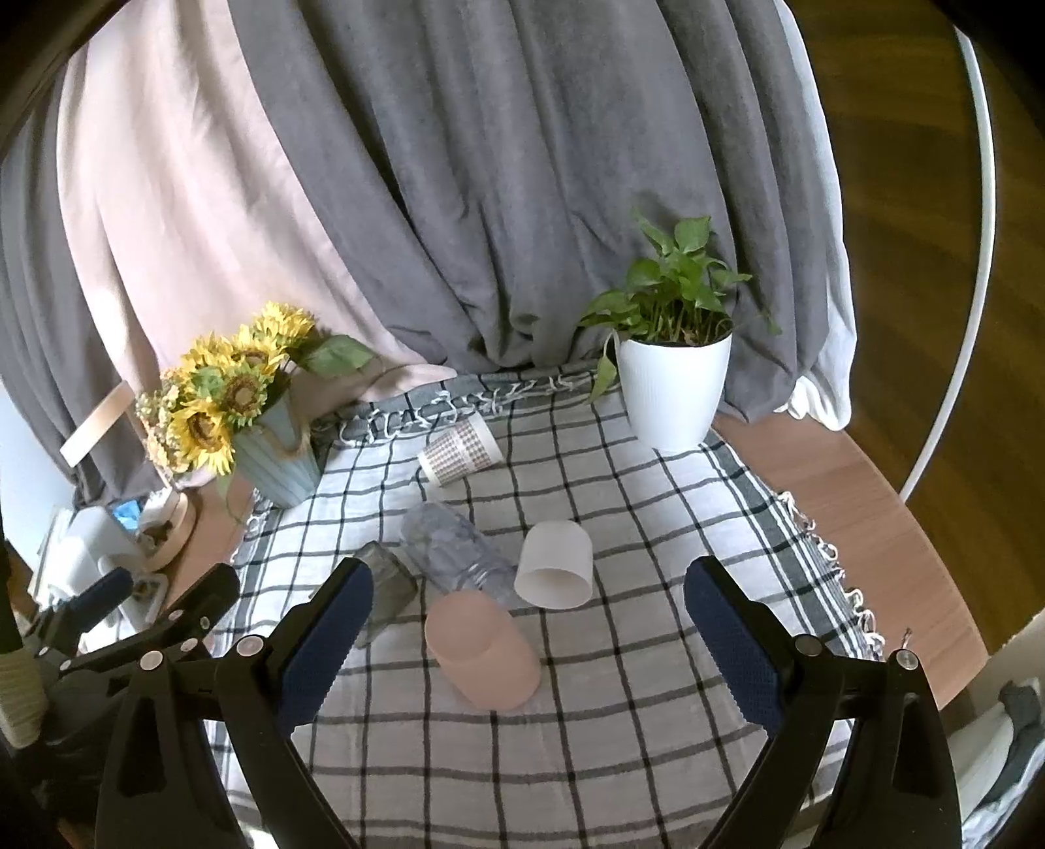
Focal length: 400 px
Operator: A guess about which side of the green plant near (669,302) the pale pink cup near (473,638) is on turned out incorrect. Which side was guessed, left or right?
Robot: Right
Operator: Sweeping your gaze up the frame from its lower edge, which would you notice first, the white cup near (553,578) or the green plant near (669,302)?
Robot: The white cup
